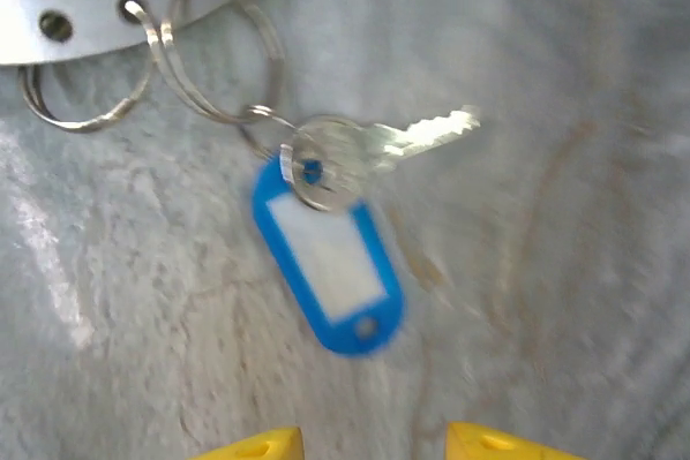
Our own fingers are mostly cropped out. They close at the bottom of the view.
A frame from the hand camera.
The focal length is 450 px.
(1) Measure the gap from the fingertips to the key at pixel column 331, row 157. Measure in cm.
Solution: About 6.0 cm from the key at pixel column 331, row 157.
